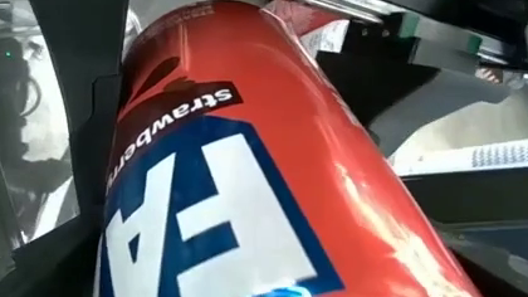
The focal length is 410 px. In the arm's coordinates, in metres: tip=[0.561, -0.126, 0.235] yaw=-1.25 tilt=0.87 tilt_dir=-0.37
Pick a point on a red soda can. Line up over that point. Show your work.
Red soda can: at (275, 214)
Where the gripper would land: (29, 248)
Error right in the picture ≈ -0.029 m, ignoring height (the point only appears right of the landing spot because of the viewpoint)
Error up in the picture ≈ -0.004 m
Picture right, in the arm's axes = (cos(yaw), sin(yaw)) = (cos(-1.25), sin(-1.25)) = (0.315, -0.949)
Picture up, in the arm's axes = (-sin(yaw), cos(yaw)) = (0.949, 0.315)
Move = error right × picture right + error up × picture up = -0.029 × (0.315, -0.949) + (-0.004) × (0.949, 0.315) = (-0.013, 0.026) m
Goal = tip + move = (0.561, -0.126) + (-0.013, 0.026) = (0.548, -0.100) m
Distance to move = √((-0.013)² + 0.026²) = 0.029 m
Lined up before moving (within 0.02 m)? 0.029 ≥ 0.02, so no
